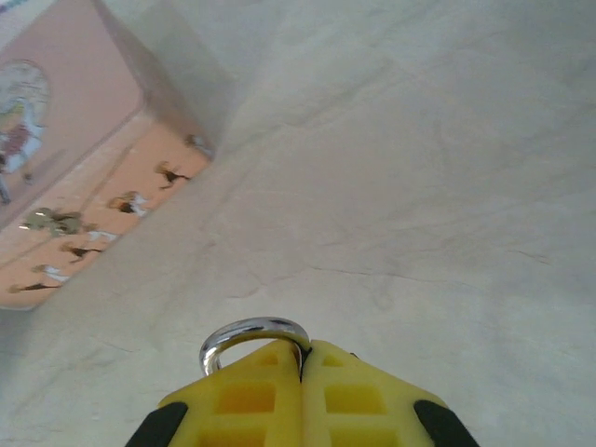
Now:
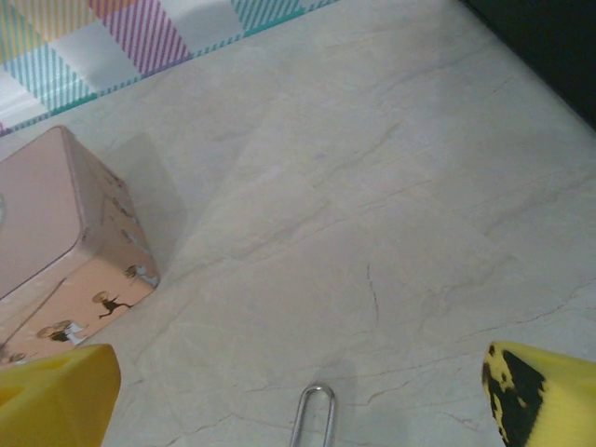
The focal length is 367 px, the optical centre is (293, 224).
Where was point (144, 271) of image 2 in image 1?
[201, 142]
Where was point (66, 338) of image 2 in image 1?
[132, 210]
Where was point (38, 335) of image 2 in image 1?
[108, 206]
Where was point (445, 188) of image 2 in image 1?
[522, 38]
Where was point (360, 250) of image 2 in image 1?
[428, 108]
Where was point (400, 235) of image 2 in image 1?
[471, 90]
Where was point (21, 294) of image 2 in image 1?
[93, 161]
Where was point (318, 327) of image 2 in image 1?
[388, 185]
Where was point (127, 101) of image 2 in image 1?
out of view
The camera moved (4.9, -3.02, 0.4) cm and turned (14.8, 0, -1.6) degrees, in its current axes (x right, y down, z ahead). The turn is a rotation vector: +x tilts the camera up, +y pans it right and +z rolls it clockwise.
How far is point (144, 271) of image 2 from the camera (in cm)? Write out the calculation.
In image 1: (201, 142)
Lens distortion: small
With the camera's turn undone = (201, 142) rotated by (-14.8, 0, 1.6) degrees = (204, 236)
Parallax in x = 204 - 144 = 60 px
Pixels from centre = 204 - 293 = -89 px
Depth = (focal length * move right - pixels from centre * move ahead) / parallax = (367 * 4.9 - (-89) * 0.4) / 60 = (1798.3 - (-35.6)) / 60 = 1833.9 / 60 = 30.6 cm
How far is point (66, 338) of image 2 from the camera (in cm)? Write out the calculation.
In image 1: (132, 210)
Lens distortion: small
With the camera's turn undone = (132, 210) rotated by (-14.8, 0, 1.6) degrees = (128, 301)
Parallax in x = 128 - 66 = 62 px
Pixels from centre = 128 - 293 = -165 px
Depth = (focal length * move right - pixels from centre * move ahead) / parallax = (367 * 4.9 - (-165) * 0.4) / 62 = (1798.3 - (-66)) / 62 = 1864.3 / 62 = 30.1 cm
